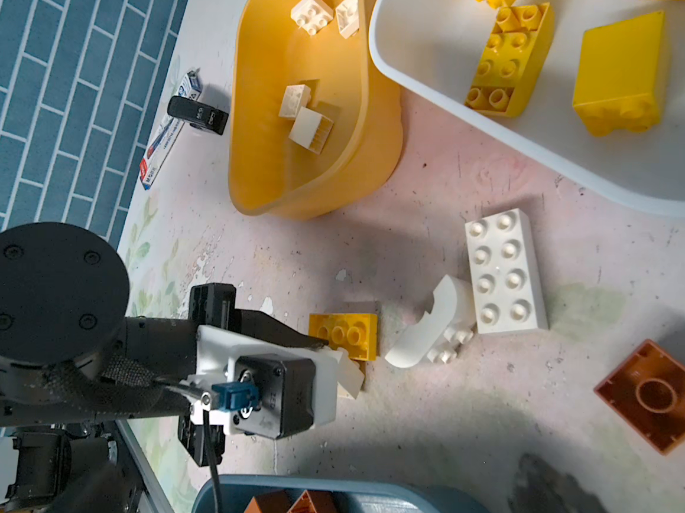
The object referred to as the small white brick at (499,239) is roughly 63mm long.
The distance between the lens and the yellow tub at (307,62) is 426mm.
From the small white brick at (499,239) to the yellow tub at (307,62) it is 290mm.
